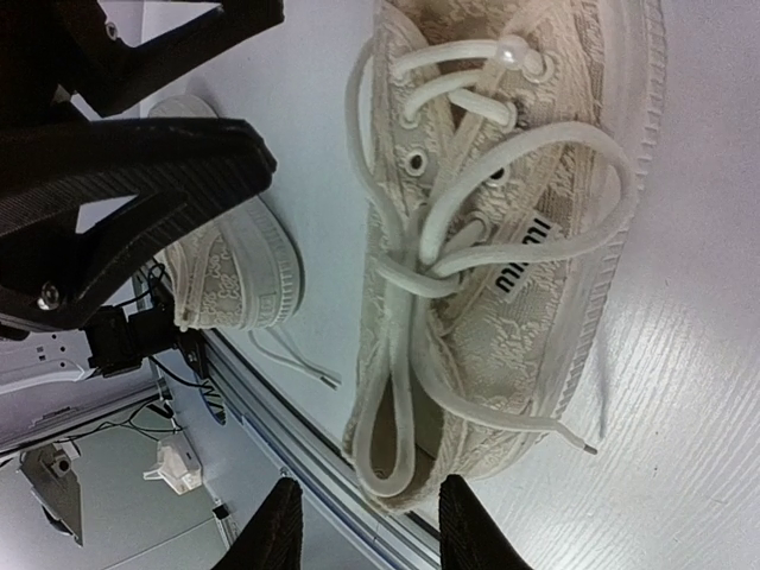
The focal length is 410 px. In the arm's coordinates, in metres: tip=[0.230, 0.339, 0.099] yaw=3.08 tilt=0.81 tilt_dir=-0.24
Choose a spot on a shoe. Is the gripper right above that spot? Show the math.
Shoe: pixel (523, 298)
Going straight down, the gripper lands at: (460, 429)
Offset right in the image ~ 0.009 m
Offset up in the image ~ 0.041 m
Image right, in the arm's axes = (cos(yaw), sin(yaw)) = (cos(3.08), sin(3.08)) = (-0.998, 0.062)
Image up, in the arm's axes = (-sin(yaw), cos(yaw)) = (-0.062, -0.998)
Move = offset right * image right + offset up * image up = 0.009 * (-0.998, 0.062) + 0.041 * (-0.062, -0.998) = (-0.012, -0.040) m
Target = tip + move = (0.230, 0.339) + (-0.012, -0.040) = (0.218, 0.299) m
Distance to move = sqrt((-0.012)**2 + (-0.040)**2) = 0.042 m
Lined up (within 0.02 m)? 0.042 >= 0.02, so no
